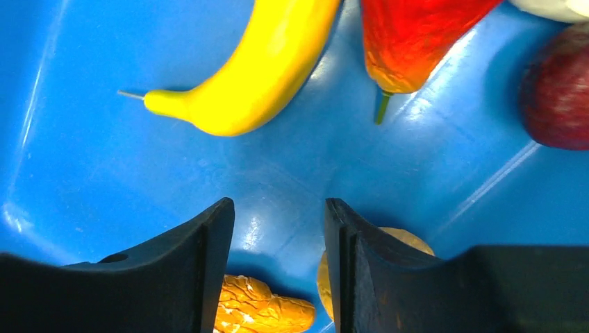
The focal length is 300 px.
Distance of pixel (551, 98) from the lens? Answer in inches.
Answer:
It's 4 in away.
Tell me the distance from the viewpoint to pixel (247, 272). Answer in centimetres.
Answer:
Pixel (247, 272) sits about 21 cm away.
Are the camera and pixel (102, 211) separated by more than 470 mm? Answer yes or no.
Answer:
no
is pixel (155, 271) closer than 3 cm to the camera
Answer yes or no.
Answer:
no
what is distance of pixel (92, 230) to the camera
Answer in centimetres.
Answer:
The depth is 21 cm.
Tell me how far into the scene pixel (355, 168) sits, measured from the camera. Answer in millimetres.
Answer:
It's 166 mm away.
